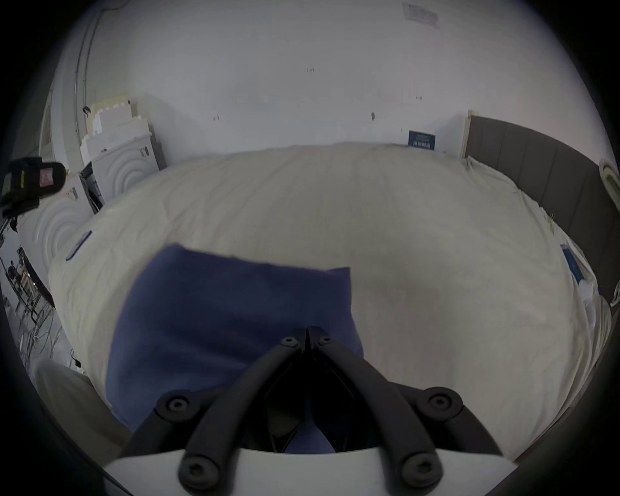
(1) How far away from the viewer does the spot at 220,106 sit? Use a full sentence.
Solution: Seen from the camera, the spot at 220,106 lies at a depth of 87.4 cm.
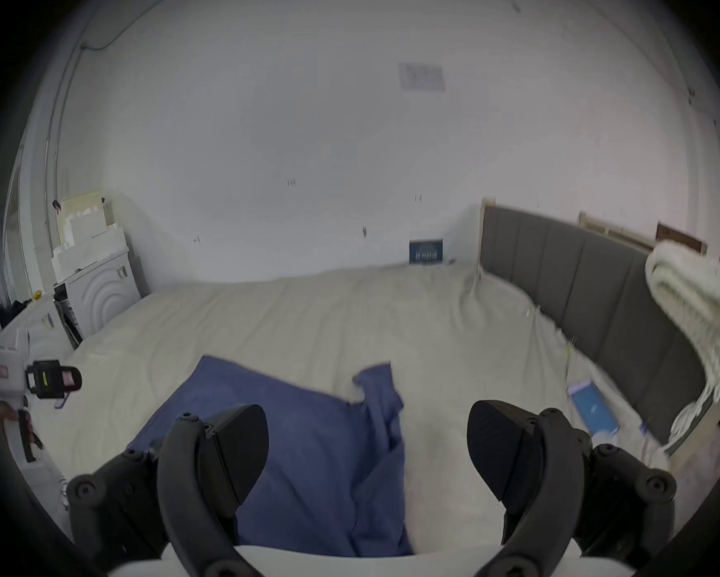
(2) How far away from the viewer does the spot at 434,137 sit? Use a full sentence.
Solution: Seen from the camera, the spot at 434,137 lies at a depth of 93.9 cm.
